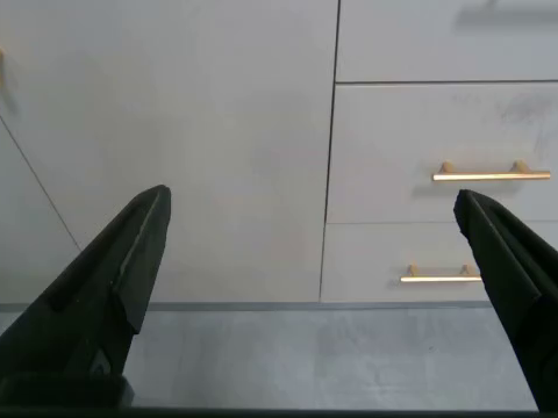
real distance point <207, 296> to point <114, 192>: 31.5 cm
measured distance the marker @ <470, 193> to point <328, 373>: not found
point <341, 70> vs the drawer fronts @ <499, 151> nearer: point <341, 70>
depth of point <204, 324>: 81.3 cm
